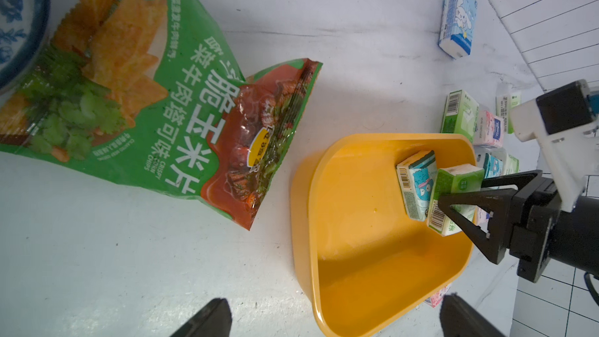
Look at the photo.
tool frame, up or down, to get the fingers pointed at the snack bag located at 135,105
up
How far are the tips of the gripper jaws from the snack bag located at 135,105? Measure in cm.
13.5
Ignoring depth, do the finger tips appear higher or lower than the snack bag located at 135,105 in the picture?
lower
